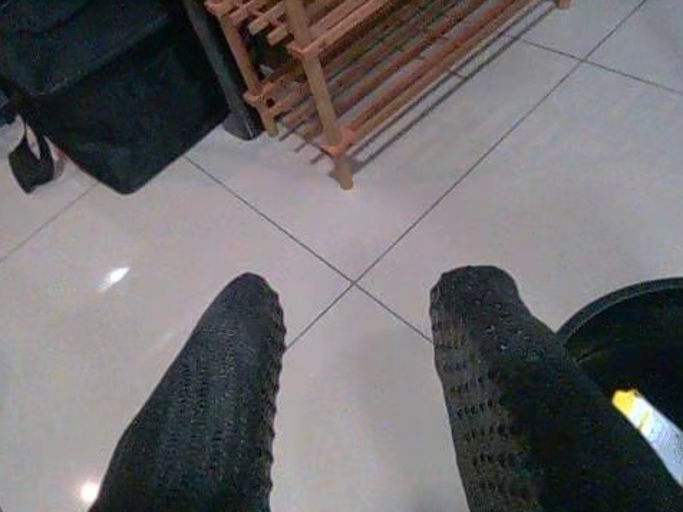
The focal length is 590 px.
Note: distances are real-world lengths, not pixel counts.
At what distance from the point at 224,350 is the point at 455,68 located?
101.3cm

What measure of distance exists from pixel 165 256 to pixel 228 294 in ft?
2.831

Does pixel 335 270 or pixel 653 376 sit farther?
pixel 335 270

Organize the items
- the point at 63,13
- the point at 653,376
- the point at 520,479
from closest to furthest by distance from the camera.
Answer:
1. the point at 520,479
2. the point at 653,376
3. the point at 63,13

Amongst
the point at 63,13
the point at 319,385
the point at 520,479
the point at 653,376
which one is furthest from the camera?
the point at 63,13

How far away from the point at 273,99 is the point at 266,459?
96.2 centimetres

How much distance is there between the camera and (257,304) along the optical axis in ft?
0.280

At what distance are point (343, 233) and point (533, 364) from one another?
31.38 inches

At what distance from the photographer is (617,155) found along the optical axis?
840 mm

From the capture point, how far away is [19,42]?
93.7 cm

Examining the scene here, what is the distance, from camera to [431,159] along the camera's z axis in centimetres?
90.6

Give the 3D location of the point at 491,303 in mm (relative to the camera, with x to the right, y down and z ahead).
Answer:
(21, 7, 83)

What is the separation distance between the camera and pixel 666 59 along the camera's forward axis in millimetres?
918

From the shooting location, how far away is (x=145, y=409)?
2.59 inches

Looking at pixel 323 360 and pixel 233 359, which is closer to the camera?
pixel 233 359

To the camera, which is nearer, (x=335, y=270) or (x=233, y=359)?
(x=233, y=359)

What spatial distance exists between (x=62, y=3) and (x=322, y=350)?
29.83 inches

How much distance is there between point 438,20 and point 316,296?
55.6cm

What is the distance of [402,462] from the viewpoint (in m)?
0.661

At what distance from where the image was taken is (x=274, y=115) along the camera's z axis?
37.68 inches

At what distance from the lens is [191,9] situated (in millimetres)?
823

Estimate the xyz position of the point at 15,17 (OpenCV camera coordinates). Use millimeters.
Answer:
(-577, -422, 983)

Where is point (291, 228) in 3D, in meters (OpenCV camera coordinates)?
(-0.077, -0.042, 0.889)
